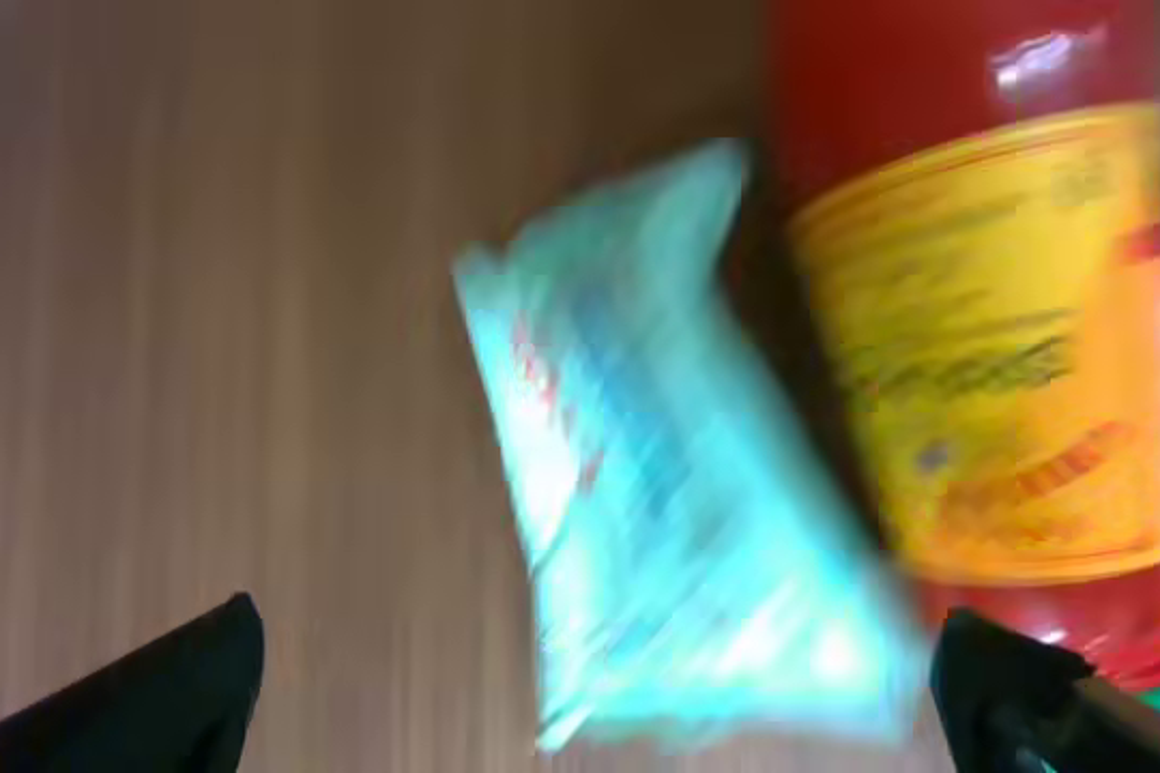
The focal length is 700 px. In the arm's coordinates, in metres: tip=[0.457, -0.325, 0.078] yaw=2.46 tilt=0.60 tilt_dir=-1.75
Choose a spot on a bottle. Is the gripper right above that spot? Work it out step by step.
Bottle: pixel (974, 159)
Going straight down, the gripper lands at: (676, 573)
Offset right in the image ≈ 0.055 m
Offset up in the image ≈ 0.074 m
Image right, in the arm's axes = (cos(yaw), sin(yaw)) = (cos(2.46), sin(2.46)) = (-0.777, 0.630)
Image up, in the arm's axes = (-sin(yaw), cos(yaw)) = (-0.630, -0.777)
Move = offset right × image right + offset up × image up = 0.055 × (-0.777, 0.630) + 0.074 × (-0.630, -0.777) = (-0.089, -0.023) m
Goal = tip + move = (0.457, -0.325) + (-0.089, -0.023) = (0.368, -0.348) m
Length of the move = √((-0.089)² + (-0.023)²) = 0.092 m
Lined up (within 0.02 m)? 0.092 ≥ 0.02, so no
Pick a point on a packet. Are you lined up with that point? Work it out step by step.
Packet: pixel (720, 615)
Going straight down, the gripper lands at: (676, 573)
Offset right in the image ≈ 0.009 m
Offset up in the image ≈ -0.008 m
Image right, in the arm's axes = (cos(yaw), sin(yaw)) = (cos(2.46), sin(2.46)) = (-0.777, 0.630)
Image up, in the arm's axes = (-sin(yaw), cos(yaw)) = (-0.630, -0.777)
Move = offset right × image right + offset up × image up = 0.009 × (-0.777, 0.630) + (-0.008) × (-0.630, -0.777) = (-0.002, 0.012) m
Goal = tip + move = (0.457, -0.325) + (-0.002, 0.012) = (0.455, -0.313) m
Length of the move = √((-0.002)² + 0.012²) = 0.012 m
Lined up (within 0.02 m)? 0.012 < 0.02, so yes
